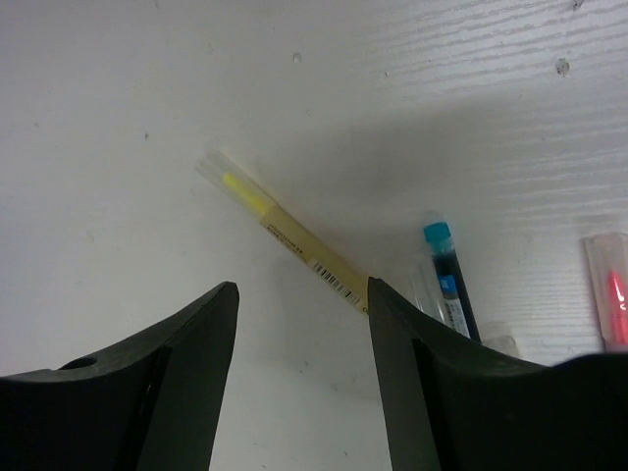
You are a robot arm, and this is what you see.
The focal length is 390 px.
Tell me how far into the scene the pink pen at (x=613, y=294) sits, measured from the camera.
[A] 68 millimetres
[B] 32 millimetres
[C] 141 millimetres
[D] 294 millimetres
[C] 141 millimetres
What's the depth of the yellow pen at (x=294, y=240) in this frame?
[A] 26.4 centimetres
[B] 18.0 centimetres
[B] 18.0 centimetres
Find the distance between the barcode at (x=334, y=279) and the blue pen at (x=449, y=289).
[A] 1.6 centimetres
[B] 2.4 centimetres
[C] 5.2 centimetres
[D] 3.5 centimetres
[C] 5.2 centimetres
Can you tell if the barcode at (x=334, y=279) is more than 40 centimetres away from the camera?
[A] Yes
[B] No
[B] No
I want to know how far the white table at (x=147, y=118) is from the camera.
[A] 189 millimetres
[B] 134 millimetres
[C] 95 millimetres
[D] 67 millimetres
[A] 189 millimetres
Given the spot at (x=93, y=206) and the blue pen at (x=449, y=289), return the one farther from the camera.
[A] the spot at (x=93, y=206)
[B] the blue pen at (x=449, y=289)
[A] the spot at (x=93, y=206)
